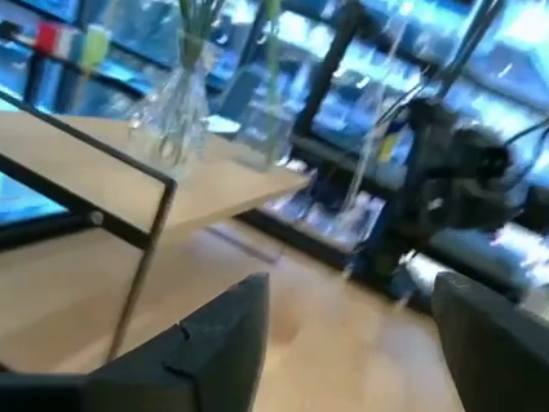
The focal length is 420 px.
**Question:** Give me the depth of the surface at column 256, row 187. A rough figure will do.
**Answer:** 18 in

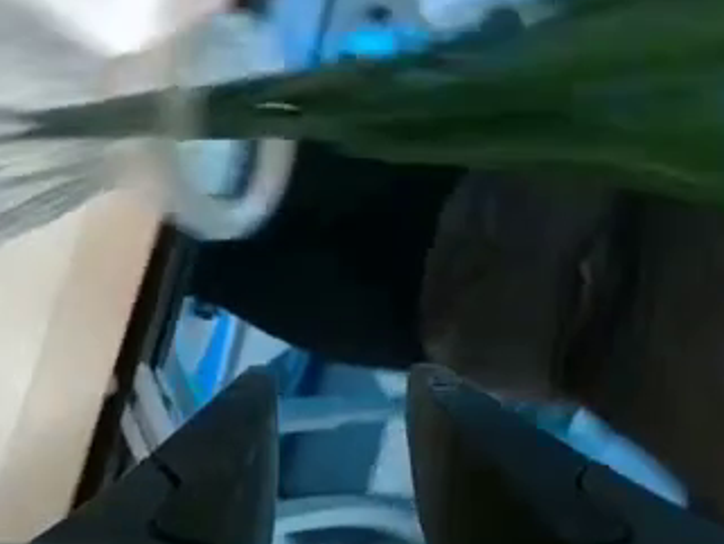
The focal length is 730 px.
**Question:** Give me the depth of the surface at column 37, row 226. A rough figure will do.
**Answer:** 9 in

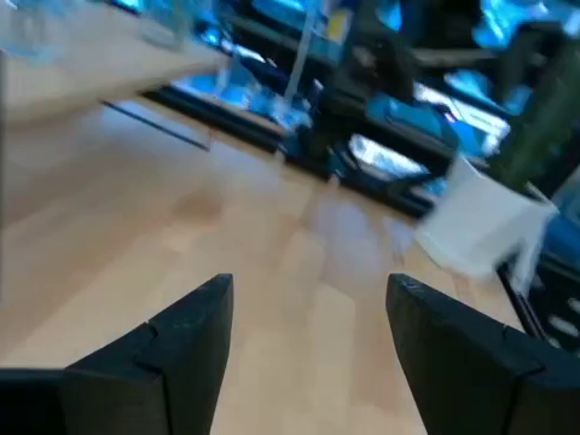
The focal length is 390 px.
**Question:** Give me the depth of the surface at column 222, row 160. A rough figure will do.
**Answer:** 25 in

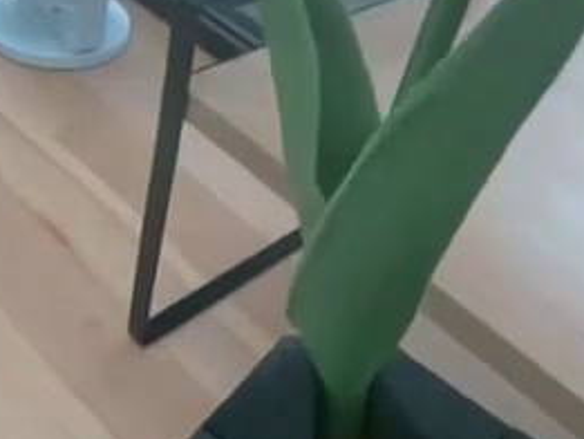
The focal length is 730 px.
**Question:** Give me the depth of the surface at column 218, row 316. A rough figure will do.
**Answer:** 14 in

